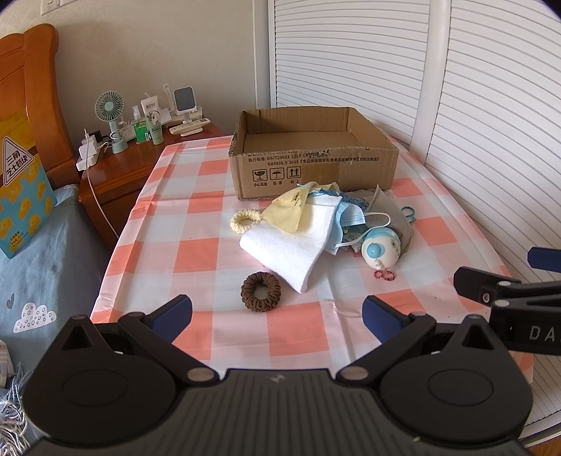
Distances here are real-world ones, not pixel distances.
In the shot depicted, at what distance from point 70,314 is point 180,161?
37.9 centimetres

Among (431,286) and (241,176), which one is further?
(241,176)

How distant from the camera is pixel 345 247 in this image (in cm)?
31.0

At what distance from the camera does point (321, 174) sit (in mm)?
363

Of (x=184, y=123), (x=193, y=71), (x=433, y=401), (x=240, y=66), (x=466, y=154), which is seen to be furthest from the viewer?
(x=240, y=66)

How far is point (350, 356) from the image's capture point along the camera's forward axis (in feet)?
0.689

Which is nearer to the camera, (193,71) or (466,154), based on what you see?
(466,154)

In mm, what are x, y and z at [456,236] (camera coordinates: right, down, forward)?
(258, 2, 314)

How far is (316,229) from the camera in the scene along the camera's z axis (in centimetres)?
26.8

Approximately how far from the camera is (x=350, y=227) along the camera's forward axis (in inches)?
11.14

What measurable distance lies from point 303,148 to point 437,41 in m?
0.372

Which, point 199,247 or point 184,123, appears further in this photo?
point 184,123

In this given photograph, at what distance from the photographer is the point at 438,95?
39.9cm

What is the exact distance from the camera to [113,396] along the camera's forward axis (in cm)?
4.2

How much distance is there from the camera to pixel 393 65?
0.490 metres

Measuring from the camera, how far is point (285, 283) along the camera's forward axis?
27.6 cm

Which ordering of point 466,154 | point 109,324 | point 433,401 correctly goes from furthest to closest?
point 466,154, point 109,324, point 433,401

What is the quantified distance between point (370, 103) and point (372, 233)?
517 mm

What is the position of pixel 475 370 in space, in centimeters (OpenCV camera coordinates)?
(5.3, 3.6, 4.7)

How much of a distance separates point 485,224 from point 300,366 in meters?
0.478

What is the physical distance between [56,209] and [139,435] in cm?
77.4

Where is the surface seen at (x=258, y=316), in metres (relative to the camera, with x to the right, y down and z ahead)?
(-0.018, 0.081, 0.248)

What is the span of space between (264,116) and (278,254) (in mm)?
371
